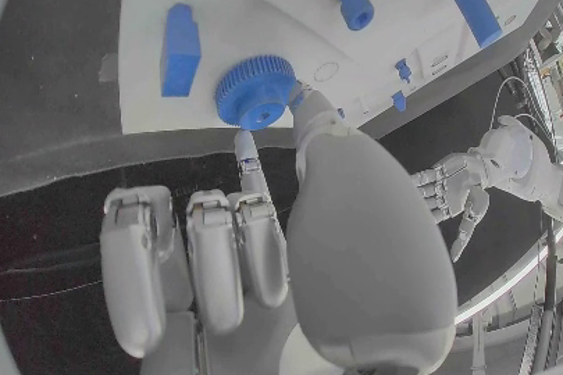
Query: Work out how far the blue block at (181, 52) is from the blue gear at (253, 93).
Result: 6.1 centimetres
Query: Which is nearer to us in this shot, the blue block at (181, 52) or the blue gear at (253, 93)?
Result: The blue block
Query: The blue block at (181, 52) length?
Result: 3.2 centimetres
